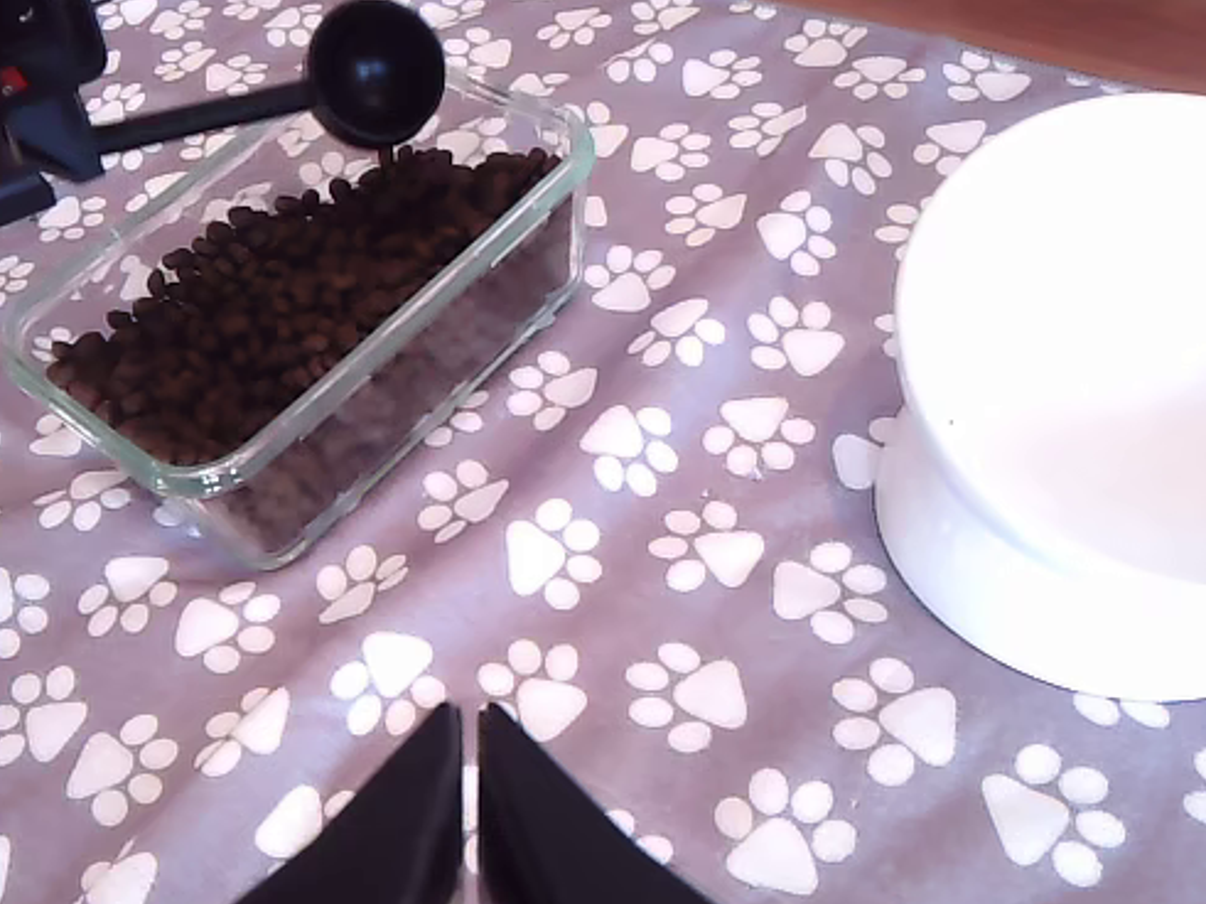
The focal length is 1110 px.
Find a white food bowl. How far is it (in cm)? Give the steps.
Location: (1050, 475)
Edge pixels: (1047, 114), (1047, 681)
Size in the image = 681 - 114 = 567 px
Real size ≈ 14.3 cm
Depth = focal length × real size / size in the image = 1110 × 14.3 / 567 = 28.0 cm
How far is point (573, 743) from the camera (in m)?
0.304
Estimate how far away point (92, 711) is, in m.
0.340
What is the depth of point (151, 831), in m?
0.307
